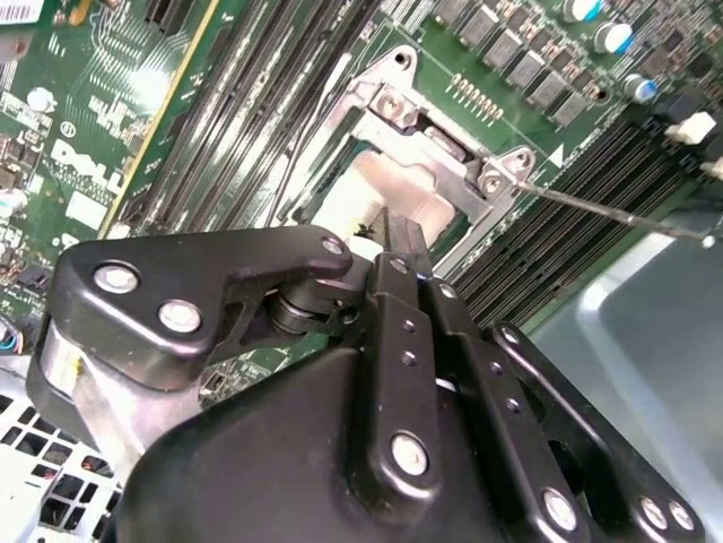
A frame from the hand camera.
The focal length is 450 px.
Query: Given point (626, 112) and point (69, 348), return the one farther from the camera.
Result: The farther one is point (626, 112).
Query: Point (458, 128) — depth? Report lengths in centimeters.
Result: Point (458, 128) sits about 15.5 centimeters away.
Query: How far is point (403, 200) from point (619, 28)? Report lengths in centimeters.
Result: roughly 8.4 centimeters
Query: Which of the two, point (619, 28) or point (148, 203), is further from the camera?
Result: The farther one is point (148, 203).
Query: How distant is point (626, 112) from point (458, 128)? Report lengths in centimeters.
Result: That's roughly 5.8 centimeters.
